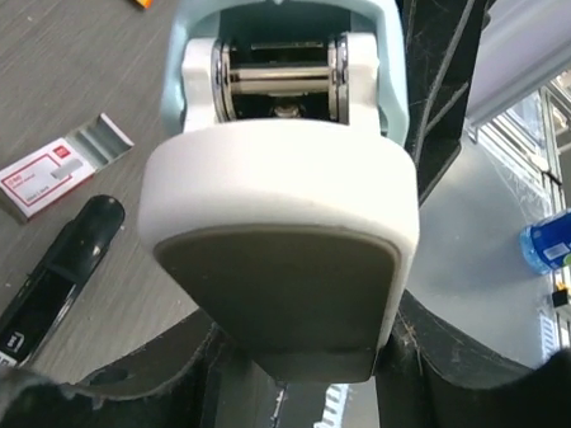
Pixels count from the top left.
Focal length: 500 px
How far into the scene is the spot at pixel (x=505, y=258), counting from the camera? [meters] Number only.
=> 0.760
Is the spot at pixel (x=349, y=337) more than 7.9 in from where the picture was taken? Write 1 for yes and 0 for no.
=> 0
